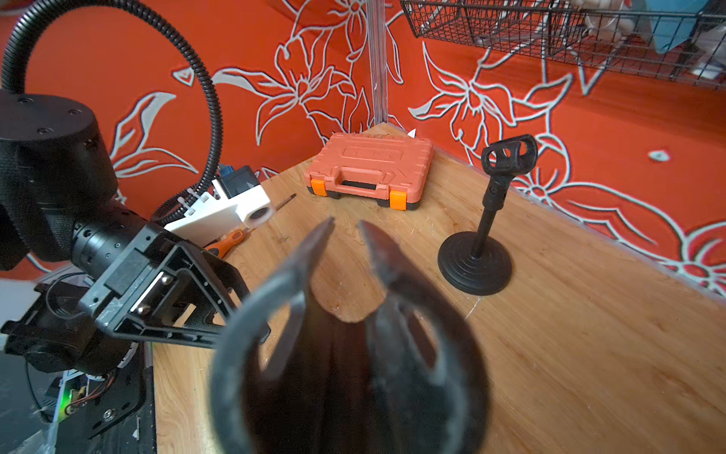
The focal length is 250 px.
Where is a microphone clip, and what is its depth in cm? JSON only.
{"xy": [477, 265], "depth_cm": 41.2}
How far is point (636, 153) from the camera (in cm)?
38.0
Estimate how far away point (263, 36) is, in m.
0.573
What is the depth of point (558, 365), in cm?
32.4
